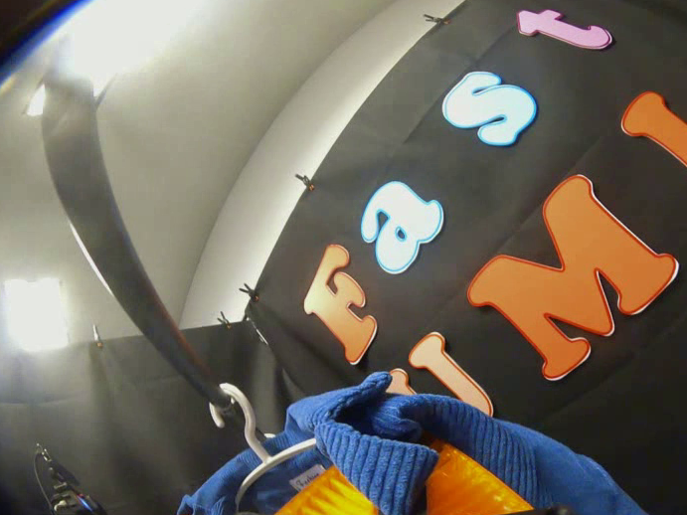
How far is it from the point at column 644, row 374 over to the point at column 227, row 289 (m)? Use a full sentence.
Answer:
The real-world distance between the point at column 644, row 374 and the point at column 227, row 289 is approximately 1.428 m.
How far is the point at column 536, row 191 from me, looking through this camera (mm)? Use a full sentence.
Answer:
Seen from the camera, the point at column 536, row 191 lies at a depth of 575 mm.
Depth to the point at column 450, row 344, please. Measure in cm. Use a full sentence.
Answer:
The estimated depth of the point at column 450, row 344 from the camera is 68.6 cm.
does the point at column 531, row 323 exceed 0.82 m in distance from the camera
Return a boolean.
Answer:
false
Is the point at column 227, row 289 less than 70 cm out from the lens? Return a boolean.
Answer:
false
